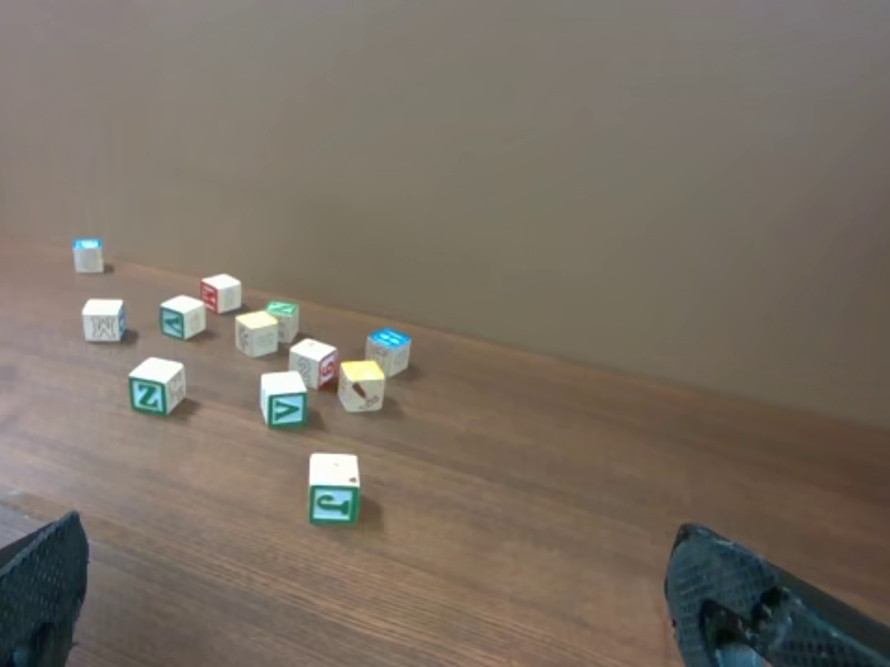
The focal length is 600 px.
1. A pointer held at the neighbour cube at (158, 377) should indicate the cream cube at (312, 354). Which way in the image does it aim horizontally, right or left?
right
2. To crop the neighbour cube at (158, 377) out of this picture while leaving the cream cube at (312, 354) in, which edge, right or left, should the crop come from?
left
